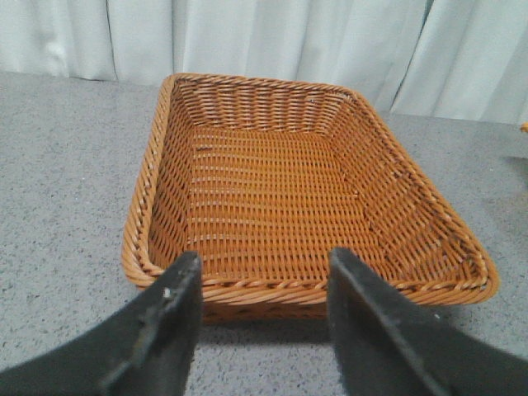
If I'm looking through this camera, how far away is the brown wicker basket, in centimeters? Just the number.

42.7

